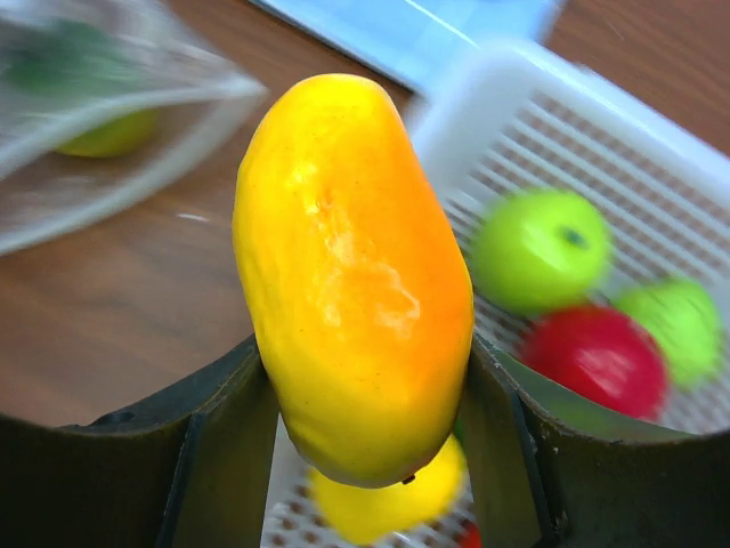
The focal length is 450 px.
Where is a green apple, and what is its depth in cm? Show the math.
Position in the image: (541, 250)
Endpoints: (470, 251), (609, 251)
Size in the image = 609 − 470 = 139 px
True size ≈ 8.1 cm
Depth = focal length × true size / size in the image = 450 × 8.1 / 139 = 26.2 cm
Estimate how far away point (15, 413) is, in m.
0.244
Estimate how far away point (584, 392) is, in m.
0.236
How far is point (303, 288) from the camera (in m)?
0.098
